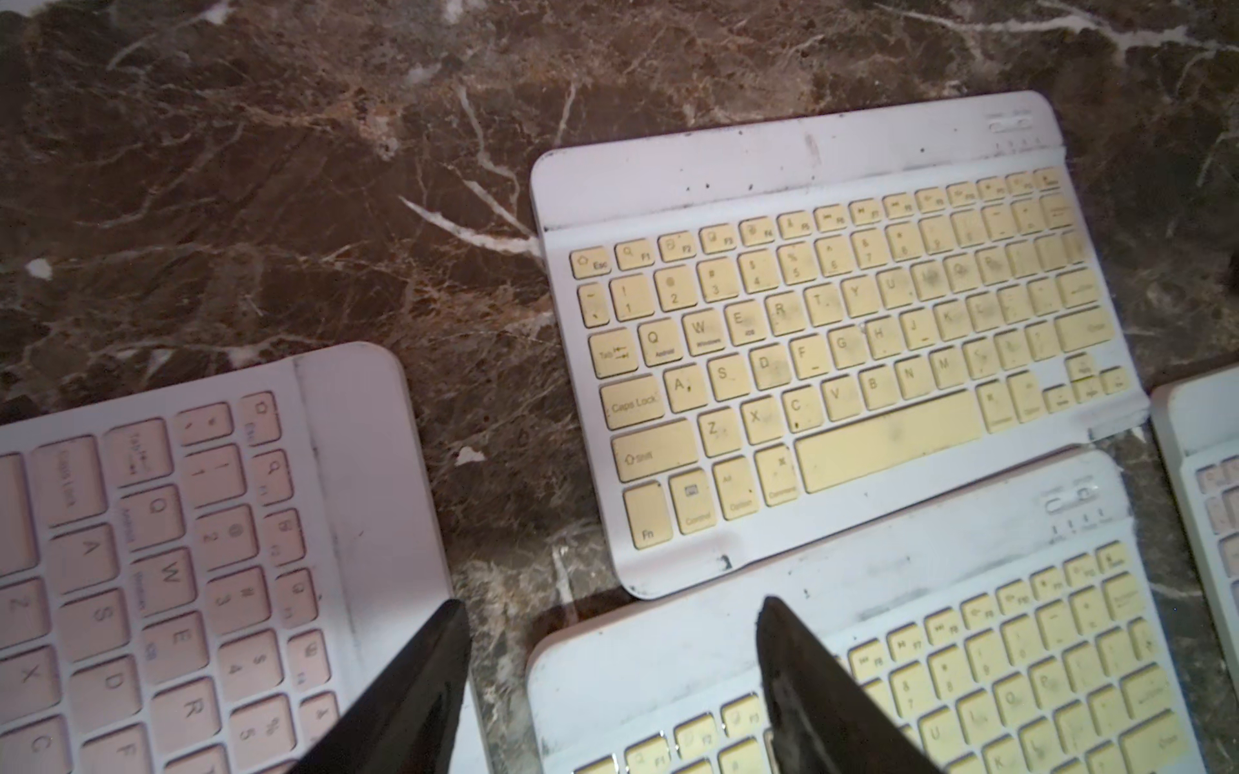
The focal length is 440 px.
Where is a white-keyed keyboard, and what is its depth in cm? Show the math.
Position in the image: (845, 337)
Opposite edges: (763, 124), (890, 510)
Size in pixels = √((890 - 763)² + (510 - 124)²) = 406 px
Physical size ≈ 15.1 cm
Depth = focal length × physical size / size in pixels = 440 × 15.1 / 406 = 16.4 cm
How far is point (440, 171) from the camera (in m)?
0.152
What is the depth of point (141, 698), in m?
0.116
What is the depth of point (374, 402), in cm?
13.5
